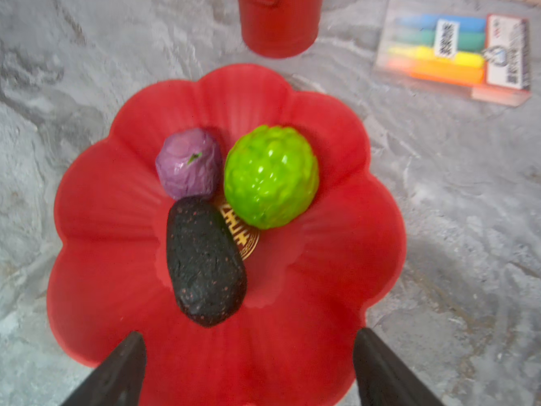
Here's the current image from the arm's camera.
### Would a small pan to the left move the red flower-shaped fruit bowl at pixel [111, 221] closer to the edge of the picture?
no

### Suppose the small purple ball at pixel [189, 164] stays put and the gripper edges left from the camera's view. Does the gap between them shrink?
yes

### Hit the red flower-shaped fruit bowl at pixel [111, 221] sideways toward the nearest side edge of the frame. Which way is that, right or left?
left

